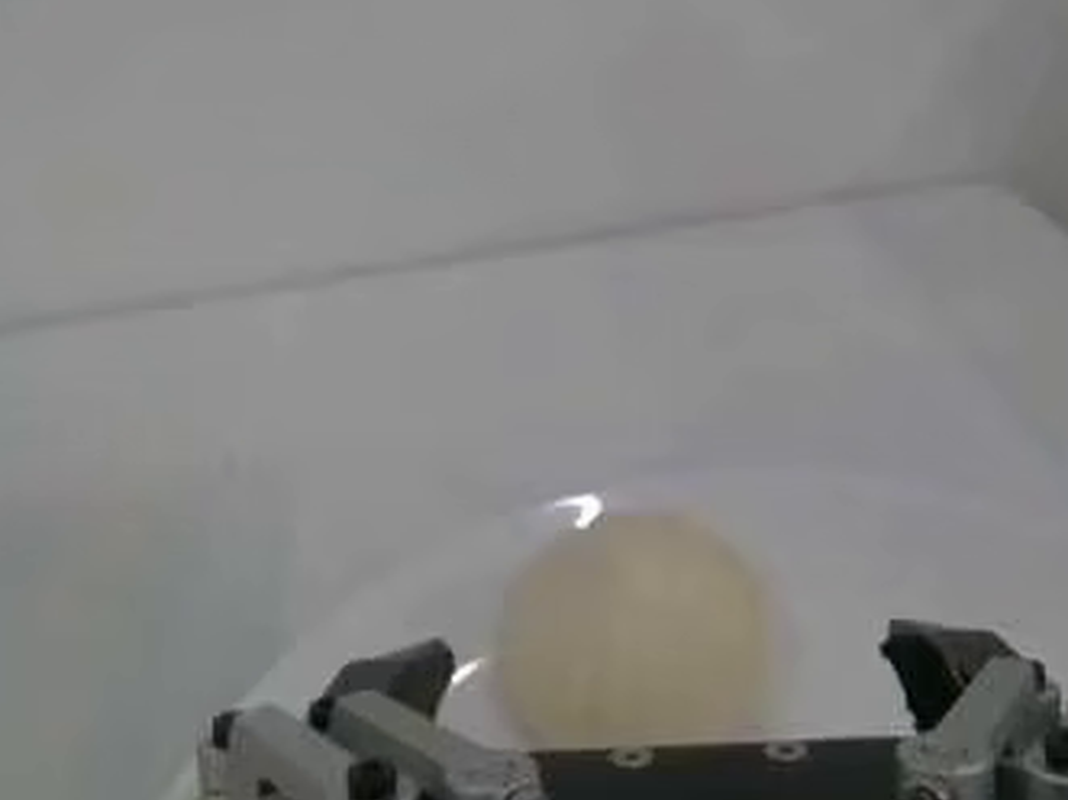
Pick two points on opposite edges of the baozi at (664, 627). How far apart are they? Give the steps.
True span: about 9.0 cm
Edge pixels: (494, 634), (771, 624)
Span in pixels = sqrt((771 - 494)^2 + (634 - 624)^2) = 277 px
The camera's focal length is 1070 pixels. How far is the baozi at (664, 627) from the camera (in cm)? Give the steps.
Distance = focal length * true span / span in pixels = 1070 * 9.0 / 277 = 34.8 cm
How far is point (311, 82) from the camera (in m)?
0.54
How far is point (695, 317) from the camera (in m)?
0.53
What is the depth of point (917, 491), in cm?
37.6
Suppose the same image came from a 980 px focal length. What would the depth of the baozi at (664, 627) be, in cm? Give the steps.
Distance = focal length * true span / span in pixels = 980 * 9.0 / 277 = 31.8 cm
